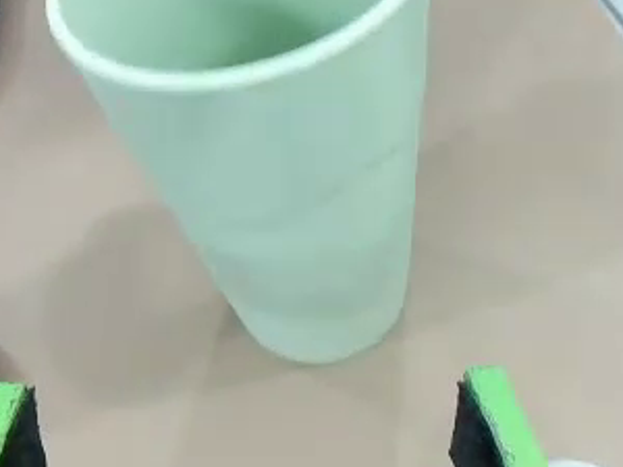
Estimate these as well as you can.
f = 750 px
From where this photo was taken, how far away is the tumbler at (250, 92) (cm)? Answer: 13.4
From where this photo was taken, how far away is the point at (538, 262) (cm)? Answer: 28.1
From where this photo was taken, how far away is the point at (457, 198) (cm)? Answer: 30.2
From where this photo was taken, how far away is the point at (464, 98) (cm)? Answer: 32.8
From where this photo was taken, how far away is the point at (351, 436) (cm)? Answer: 25.7
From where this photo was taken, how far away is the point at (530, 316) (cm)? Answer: 27.1
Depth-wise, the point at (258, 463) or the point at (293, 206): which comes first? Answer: point at (293, 206)
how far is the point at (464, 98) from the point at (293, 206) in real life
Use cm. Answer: 18.1
